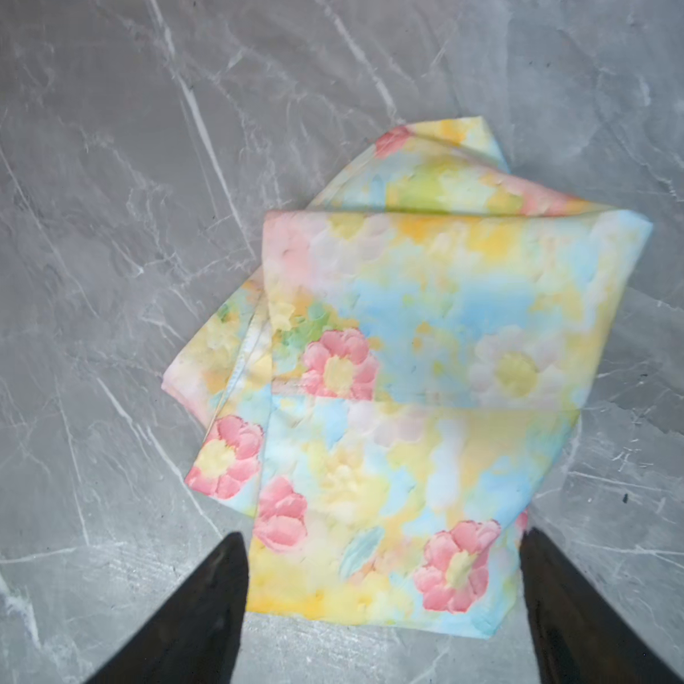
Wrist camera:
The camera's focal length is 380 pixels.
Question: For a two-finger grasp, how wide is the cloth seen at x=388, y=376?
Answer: Somewhere near 211 millimetres.

